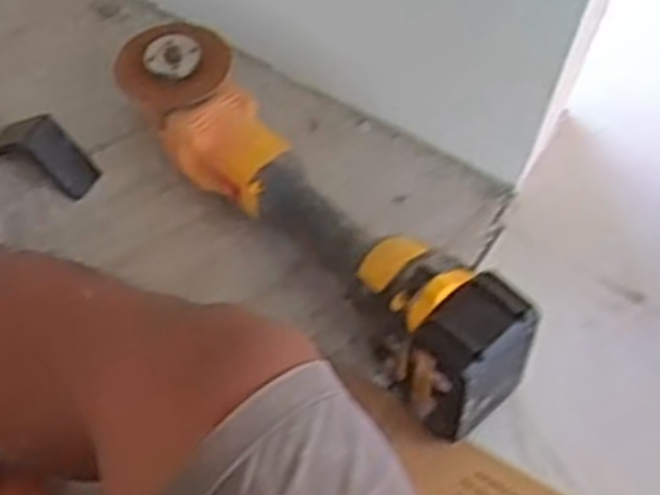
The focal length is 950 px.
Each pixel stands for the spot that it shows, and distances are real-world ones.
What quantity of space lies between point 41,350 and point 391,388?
0.879 feet

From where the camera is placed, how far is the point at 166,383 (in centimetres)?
51.0

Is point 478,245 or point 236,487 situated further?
point 478,245

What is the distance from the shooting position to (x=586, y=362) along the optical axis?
746mm

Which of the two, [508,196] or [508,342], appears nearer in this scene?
[508,342]

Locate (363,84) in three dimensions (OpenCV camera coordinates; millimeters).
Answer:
(28, -143, 831)

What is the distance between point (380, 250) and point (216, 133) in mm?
163

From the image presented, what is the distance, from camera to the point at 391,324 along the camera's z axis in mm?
651

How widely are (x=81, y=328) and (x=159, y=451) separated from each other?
0.085m

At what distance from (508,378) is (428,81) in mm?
257

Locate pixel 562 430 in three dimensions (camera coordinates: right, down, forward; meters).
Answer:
(0.167, 0.132, 0.722)

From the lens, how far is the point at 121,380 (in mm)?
522

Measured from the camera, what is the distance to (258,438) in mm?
486

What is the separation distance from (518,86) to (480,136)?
0.070 metres

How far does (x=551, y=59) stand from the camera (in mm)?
689

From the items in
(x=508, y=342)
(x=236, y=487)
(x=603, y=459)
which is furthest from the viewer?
(x=603, y=459)

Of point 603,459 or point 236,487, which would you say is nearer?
point 236,487

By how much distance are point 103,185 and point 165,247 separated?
80 millimetres

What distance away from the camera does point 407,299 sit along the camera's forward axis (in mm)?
638

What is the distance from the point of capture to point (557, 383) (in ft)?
2.411

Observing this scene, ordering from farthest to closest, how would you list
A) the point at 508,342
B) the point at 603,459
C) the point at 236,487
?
the point at 603,459
the point at 508,342
the point at 236,487

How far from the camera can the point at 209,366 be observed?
20.43 inches

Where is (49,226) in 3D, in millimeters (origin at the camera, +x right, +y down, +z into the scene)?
(-227, -17, 754)
